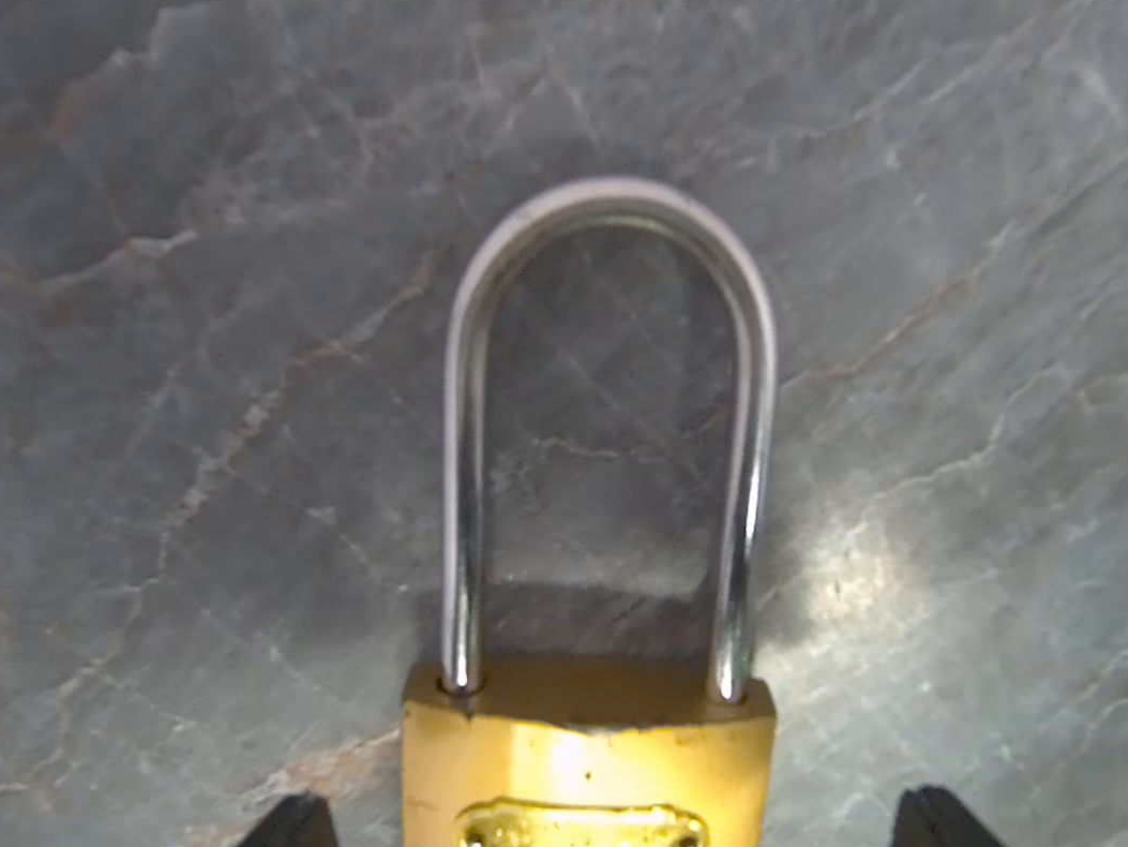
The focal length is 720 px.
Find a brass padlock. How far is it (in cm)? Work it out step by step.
Location: (583, 771)
Edges: (445, 576), (749, 577)
Size in pixels = sqrt((749 - 445)^2 + (577 - 576)^2) = 304 px
Real size: about 4.8 cm
Distance from the camera = focal length * real size / size in pixels = 720 * 4.8 / 304 = 11.4 cm
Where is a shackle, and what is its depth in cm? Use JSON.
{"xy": [655, 217], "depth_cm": 9.7}
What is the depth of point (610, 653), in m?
0.120
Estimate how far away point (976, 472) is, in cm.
11.3
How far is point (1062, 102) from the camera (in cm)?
9.9
